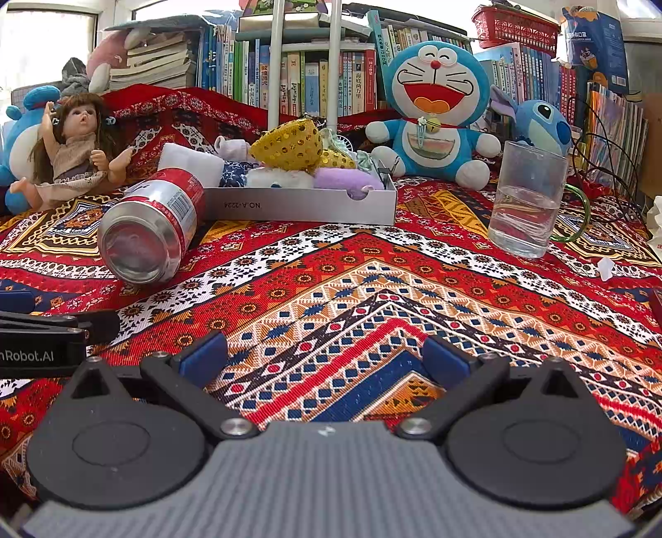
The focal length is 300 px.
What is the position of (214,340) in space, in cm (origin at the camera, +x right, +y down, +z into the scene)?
(-4.6, 3.1, 11.8)

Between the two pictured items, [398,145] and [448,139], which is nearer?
[448,139]

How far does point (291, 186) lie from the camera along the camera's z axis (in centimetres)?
29.1

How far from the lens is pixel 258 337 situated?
0.161m

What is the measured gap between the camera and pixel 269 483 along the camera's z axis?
0.041m

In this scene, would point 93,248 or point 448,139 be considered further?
point 448,139

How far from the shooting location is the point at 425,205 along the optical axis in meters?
0.350

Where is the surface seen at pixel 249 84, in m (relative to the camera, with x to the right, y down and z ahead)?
(-0.152, -0.354, 0.523)

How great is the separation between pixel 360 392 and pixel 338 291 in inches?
3.10

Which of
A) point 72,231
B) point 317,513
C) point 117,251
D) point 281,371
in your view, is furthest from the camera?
point 72,231

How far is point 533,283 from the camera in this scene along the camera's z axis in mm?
211

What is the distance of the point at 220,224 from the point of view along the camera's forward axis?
28.9 centimetres

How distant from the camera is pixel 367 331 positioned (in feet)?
0.547

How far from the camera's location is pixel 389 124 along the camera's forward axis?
0.479 metres

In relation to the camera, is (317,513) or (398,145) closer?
(317,513)

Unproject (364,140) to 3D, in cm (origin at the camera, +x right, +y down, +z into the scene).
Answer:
(7.0, -23.0, 54.0)

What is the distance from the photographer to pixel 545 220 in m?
0.236

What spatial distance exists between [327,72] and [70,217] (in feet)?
1.733

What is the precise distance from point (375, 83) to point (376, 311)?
0.489m

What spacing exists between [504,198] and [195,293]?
0.912 feet

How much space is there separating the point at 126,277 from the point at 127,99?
49.7cm

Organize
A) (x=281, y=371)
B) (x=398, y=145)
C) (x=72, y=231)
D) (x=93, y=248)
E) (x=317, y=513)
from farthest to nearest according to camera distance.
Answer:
1. (x=398, y=145)
2. (x=72, y=231)
3. (x=93, y=248)
4. (x=281, y=371)
5. (x=317, y=513)

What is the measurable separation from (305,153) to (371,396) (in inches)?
9.41
